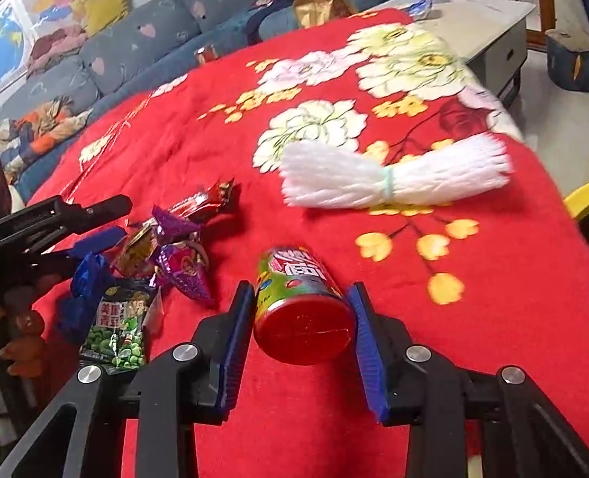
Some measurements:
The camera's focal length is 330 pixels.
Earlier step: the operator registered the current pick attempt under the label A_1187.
> What distance separates pixel x=221, y=215 from the camera? Report lengths in cm.
About 25.3 cm.
> From the camera, how far is pixel x=424, y=125? Report lengths in cm.
About 23.1 cm.
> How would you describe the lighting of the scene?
The scene is evenly and adequately lit, so the objects on the table are clearly visible.
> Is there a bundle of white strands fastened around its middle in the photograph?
Yes, there is.
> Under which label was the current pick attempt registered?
A_1187
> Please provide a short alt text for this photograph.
Black gripper jaws are positioned around a small, shiny item on a table with a red floral covering.
> Depth to the glossy cylindrical candy tube at x=301, y=314, please. Report lengths in cm.
About 10.4 cm.
